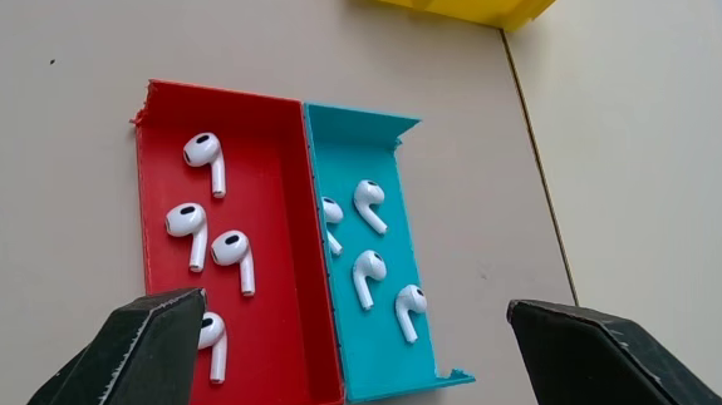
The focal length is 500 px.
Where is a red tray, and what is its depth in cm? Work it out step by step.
Position in the image: (281, 373)
Endpoints: (144, 259), (321, 234)
Size in pixels = sqrt((321 - 144)^2 + (259 - 234)^2) = 179 px
True size ≈ 7.6 cm
Distance from the camera = focal length * true size / size in pixels = 500 * 7.6 / 179 = 21.2 cm
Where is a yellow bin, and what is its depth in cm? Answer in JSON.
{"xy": [505, 3], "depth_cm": 33.0}
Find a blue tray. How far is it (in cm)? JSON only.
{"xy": [352, 141], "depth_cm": 26.7}
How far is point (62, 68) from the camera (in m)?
0.22
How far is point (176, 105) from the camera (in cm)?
21.6
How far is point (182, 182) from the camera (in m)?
0.23
